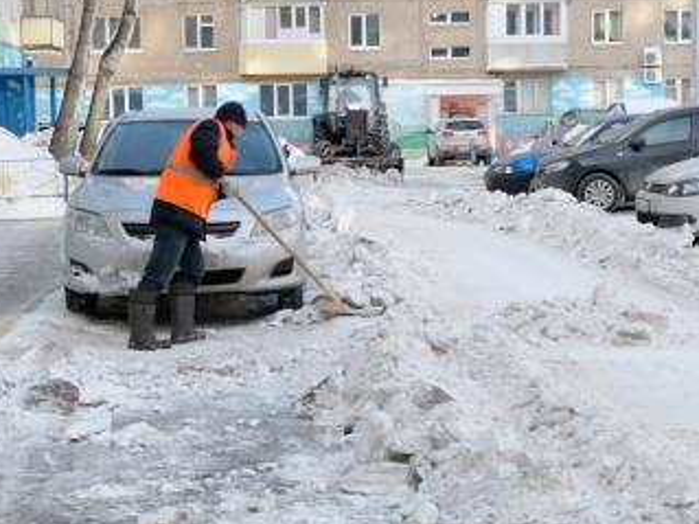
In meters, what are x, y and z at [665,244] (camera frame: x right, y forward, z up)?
(3.18, 15.76, 0.18)

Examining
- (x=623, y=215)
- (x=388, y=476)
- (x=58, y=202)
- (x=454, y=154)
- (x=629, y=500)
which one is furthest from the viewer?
(x=454, y=154)

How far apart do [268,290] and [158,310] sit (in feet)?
4.37

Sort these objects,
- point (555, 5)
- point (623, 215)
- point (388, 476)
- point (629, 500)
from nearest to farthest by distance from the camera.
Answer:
point (629, 500)
point (388, 476)
point (623, 215)
point (555, 5)

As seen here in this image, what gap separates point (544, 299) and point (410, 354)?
3.63m

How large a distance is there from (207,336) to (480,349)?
8.29 feet

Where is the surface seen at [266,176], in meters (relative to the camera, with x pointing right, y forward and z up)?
(-0.67, 12.52, 0.68)

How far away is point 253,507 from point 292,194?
6.13 metres

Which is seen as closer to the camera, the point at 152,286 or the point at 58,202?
the point at 152,286

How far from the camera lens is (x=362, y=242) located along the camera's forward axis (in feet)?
51.2

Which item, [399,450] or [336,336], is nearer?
[399,450]

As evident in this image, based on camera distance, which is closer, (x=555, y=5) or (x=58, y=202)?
(x=58, y=202)

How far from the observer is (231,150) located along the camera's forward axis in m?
10.8

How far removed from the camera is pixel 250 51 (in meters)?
55.3

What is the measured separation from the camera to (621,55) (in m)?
56.2

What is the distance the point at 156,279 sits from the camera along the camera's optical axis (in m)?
10.6

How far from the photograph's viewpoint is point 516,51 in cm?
5586

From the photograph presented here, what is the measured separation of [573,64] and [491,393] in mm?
49078

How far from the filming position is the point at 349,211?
1819 cm

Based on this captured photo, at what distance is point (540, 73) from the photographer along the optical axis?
56503 millimetres

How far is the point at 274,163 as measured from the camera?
42.3 feet

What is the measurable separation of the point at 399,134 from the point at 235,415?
45.4m

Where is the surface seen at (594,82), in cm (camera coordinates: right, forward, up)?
(882, 5628, 645)
